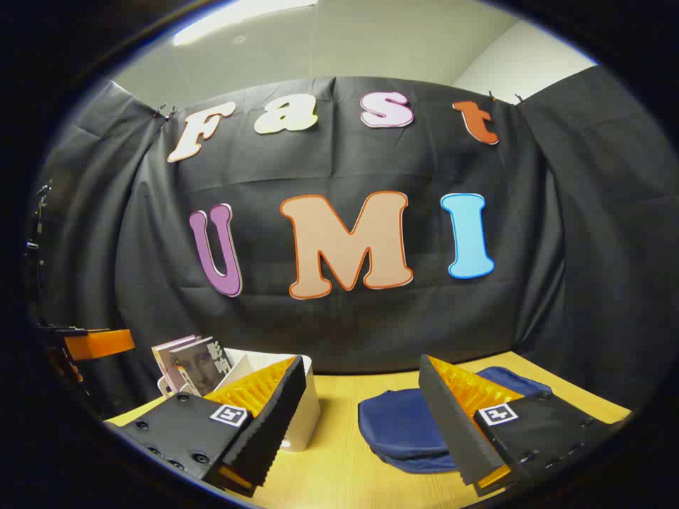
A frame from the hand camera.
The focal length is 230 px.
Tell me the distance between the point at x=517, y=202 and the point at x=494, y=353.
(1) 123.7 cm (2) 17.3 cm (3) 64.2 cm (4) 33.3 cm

3

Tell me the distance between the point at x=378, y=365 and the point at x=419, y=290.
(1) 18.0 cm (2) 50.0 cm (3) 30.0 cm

3

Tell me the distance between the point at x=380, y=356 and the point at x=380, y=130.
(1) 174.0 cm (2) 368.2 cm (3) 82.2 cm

3

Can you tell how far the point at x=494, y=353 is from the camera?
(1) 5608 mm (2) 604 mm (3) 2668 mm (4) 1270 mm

2

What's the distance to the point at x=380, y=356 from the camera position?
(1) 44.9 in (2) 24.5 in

2

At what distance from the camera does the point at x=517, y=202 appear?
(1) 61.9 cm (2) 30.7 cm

1

